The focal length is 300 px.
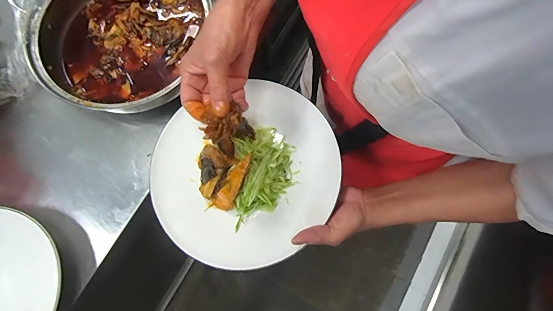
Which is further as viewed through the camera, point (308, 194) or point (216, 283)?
point (216, 283)

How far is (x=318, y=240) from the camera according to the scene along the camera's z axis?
36.4 cm

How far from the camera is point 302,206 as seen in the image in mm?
410

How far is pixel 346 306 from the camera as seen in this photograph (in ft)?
3.764

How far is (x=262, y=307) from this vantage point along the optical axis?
1128 millimetres

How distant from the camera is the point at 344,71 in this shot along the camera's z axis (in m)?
0.256

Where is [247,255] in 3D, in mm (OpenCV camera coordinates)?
(-37, 128, 385)

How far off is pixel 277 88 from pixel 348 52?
210 mm

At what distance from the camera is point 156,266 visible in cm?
92.7

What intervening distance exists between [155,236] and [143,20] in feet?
2.205

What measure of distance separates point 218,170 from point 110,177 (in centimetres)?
18.3

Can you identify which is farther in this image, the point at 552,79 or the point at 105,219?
the point at 105,219

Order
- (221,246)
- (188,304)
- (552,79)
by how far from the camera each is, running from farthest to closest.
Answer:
(188,304) > (221,246) > (552,79)

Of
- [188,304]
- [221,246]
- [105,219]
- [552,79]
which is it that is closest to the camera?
[552,79]

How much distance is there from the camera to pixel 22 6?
0.451m

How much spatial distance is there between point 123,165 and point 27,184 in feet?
0.461

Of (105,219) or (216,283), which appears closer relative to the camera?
(105,219)

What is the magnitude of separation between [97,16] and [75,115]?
0.175 metres

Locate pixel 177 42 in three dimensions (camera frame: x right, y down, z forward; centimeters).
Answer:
(-16.1, -18.4, 49.3)

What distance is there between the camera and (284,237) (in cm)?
39.2

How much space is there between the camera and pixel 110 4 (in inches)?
20.40

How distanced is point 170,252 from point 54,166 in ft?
1.896

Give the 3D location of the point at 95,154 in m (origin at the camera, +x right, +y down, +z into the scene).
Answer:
(-0.282, -0.002, 0.471)
